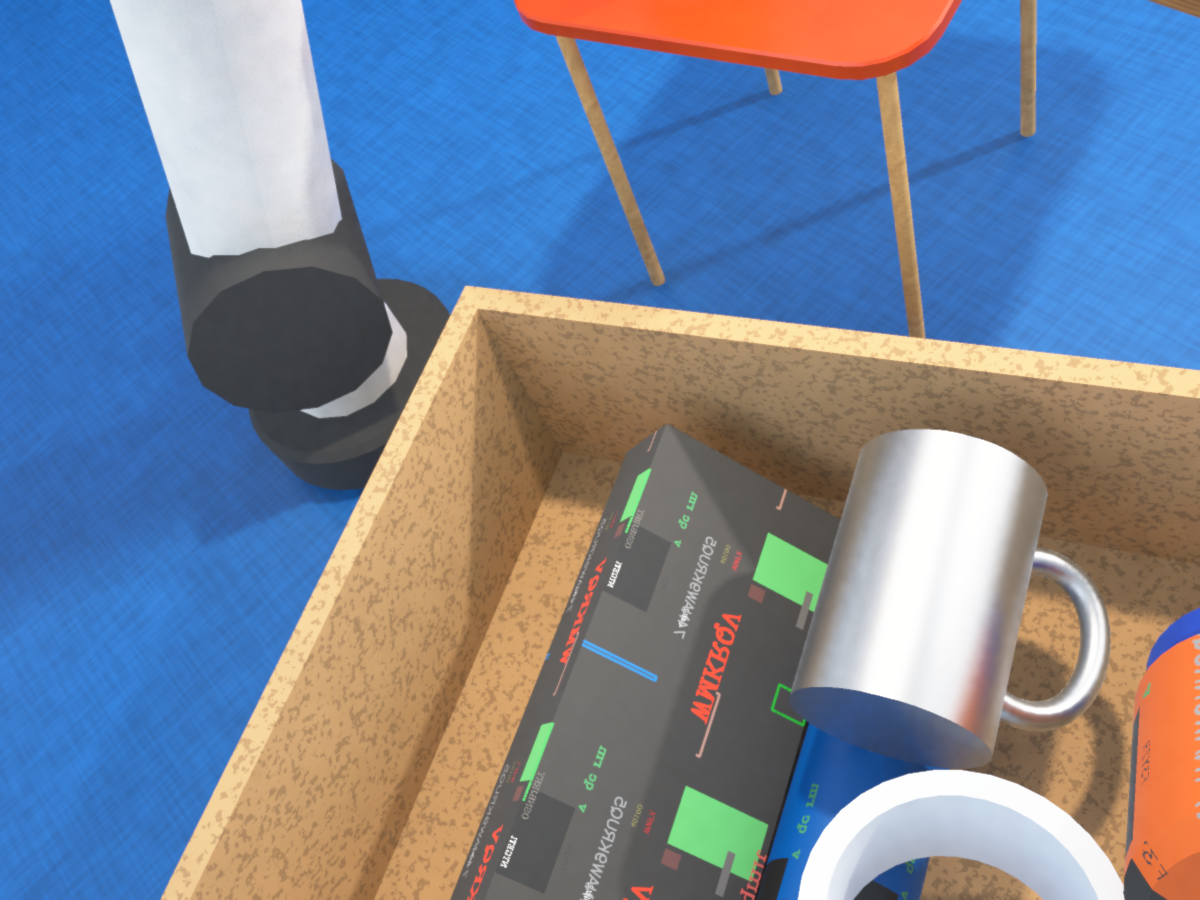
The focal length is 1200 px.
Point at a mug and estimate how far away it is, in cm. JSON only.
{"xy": [938, 605], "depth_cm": 37.7}
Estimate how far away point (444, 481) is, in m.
0.506
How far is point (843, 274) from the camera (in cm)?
61.5
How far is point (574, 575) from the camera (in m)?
0.563
